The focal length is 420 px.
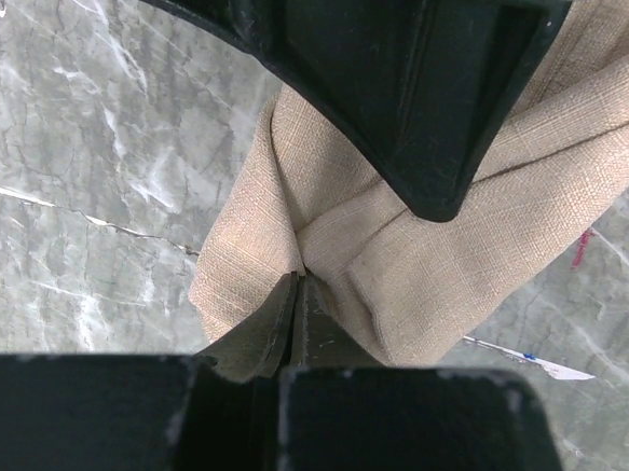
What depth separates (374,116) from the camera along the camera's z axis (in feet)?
0.374

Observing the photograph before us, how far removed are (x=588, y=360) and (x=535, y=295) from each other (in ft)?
0.113

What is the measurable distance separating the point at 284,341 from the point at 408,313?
0.071 meters

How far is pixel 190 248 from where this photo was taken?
0.170m

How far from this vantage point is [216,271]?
0.505 ft

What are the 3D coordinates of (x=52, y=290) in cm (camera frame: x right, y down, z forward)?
(-11.4, 2.4, 18.2)

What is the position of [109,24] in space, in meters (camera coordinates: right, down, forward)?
(-0.075, -0.078, 0.154)

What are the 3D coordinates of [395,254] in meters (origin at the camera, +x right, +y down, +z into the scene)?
(0.028, 0.007, 0.147)

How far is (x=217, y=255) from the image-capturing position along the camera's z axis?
15.3 cm

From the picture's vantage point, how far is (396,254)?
0.482ft

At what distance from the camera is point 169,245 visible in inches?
6.72

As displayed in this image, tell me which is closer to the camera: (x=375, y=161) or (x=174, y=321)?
(x=375, y=161)

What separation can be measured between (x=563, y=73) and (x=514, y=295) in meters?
0.079

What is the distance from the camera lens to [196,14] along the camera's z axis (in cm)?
9.2

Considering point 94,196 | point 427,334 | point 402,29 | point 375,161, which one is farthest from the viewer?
point 94,196

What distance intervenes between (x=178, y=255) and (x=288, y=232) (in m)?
0.052

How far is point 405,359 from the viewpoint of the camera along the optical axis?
0.147 meters

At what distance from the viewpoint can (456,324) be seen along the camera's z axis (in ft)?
0.476

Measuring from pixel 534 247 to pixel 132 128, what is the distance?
15.0 cm

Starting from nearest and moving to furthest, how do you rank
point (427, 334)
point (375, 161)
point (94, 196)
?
1. point (375, 161)
2. point (427, 334)
3. point (94, 196)

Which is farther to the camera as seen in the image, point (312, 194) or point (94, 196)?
point (94, 196)

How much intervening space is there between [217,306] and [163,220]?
0.042 m

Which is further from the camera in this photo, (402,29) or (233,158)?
(233,158)
